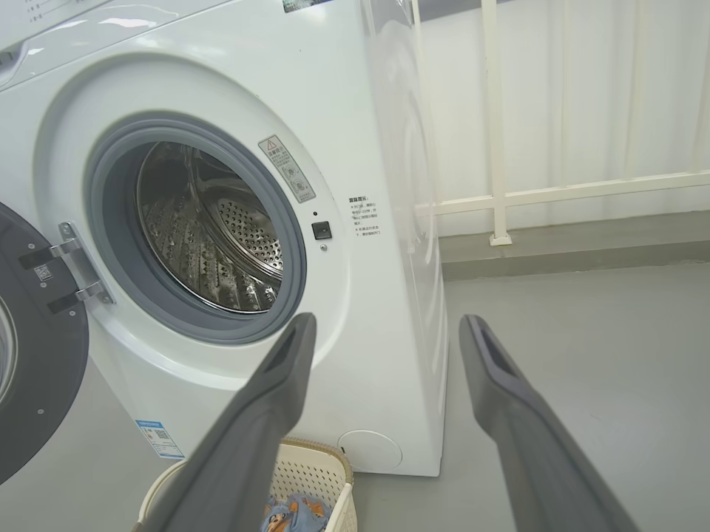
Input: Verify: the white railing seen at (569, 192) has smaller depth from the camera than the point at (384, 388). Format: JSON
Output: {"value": false}
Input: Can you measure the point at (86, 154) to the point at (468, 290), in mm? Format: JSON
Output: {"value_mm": 982}
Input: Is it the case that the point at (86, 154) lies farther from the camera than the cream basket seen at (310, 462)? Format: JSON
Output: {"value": false}
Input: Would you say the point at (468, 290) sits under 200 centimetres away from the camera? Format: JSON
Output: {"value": true}
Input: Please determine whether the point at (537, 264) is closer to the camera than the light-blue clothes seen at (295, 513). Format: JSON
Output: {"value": false}
